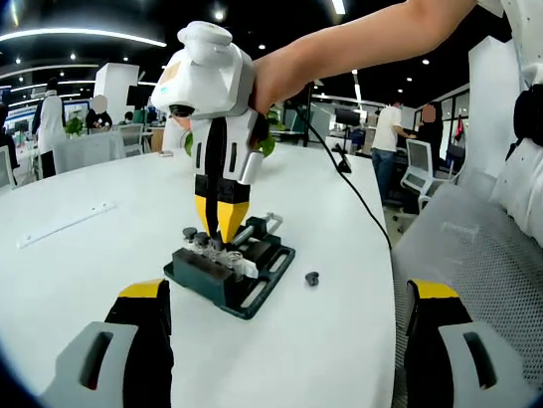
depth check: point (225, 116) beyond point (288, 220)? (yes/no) No.
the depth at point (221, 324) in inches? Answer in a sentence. It's roughly 7.5 inches from the lens.
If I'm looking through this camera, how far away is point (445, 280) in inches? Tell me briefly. Roughly 7.4 inches.
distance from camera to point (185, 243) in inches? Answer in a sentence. That's 9.5 inches.
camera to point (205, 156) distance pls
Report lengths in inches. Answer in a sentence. Its depth is about 8.1 inches.
